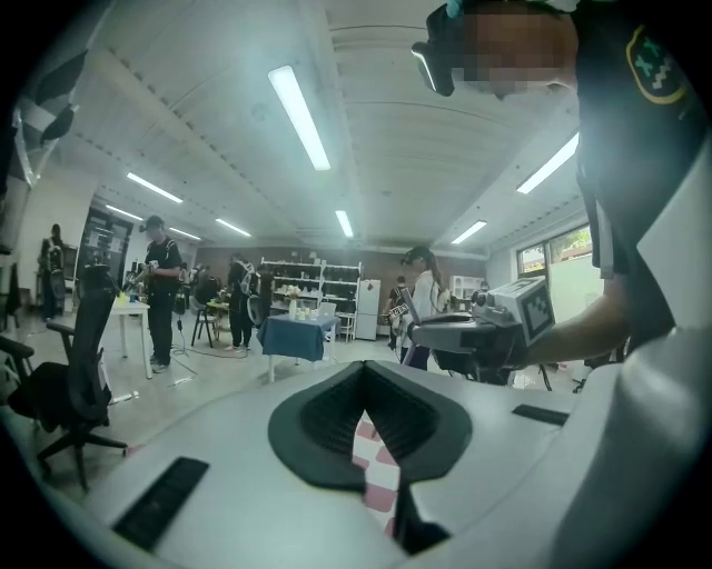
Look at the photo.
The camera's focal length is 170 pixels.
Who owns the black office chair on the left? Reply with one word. Unknown
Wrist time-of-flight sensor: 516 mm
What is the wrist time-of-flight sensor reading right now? It reads 516 mm.
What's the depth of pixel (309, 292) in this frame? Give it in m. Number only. 4.43
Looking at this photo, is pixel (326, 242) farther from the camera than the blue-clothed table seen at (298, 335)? yes
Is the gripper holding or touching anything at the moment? No, nothing can be seen held in the gripper's dark jaws.
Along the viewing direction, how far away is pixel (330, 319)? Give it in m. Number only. 2.14
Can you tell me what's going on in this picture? A fisheye view from a gripper shows a bright room with tables, shelves and several people standing around, while a person in a dark shirt leans in close on the right holding a device with a black-and-white marker.
